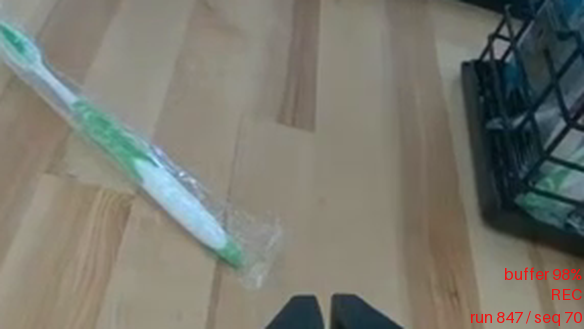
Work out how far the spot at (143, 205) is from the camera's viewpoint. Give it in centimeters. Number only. 31.0
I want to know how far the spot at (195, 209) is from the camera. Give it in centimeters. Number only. 30.8
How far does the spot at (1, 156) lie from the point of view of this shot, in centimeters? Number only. 30.5
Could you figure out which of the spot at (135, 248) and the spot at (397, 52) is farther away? spot at (397, 52)
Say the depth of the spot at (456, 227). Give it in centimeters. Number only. 36.3
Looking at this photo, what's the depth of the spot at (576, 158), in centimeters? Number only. 33.5
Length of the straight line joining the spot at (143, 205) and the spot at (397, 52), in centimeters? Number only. 23.7
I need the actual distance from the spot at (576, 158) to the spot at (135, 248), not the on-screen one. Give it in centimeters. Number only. 22.0
